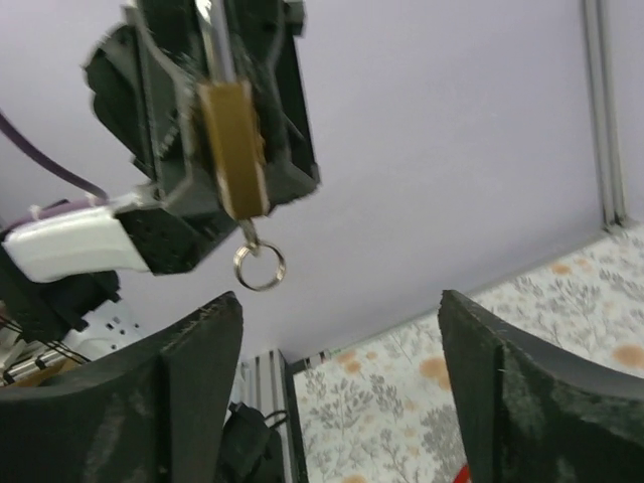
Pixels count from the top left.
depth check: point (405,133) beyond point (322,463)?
yes

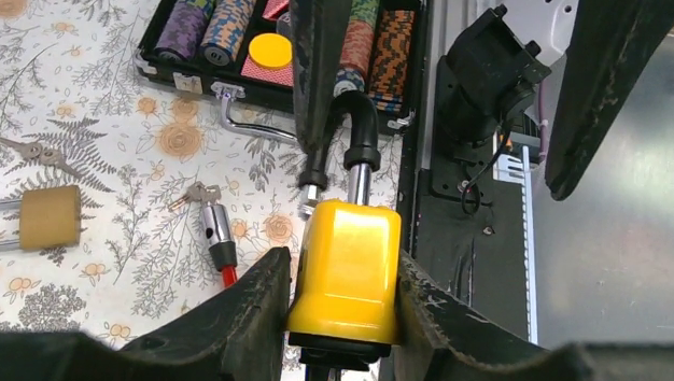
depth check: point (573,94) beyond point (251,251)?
no

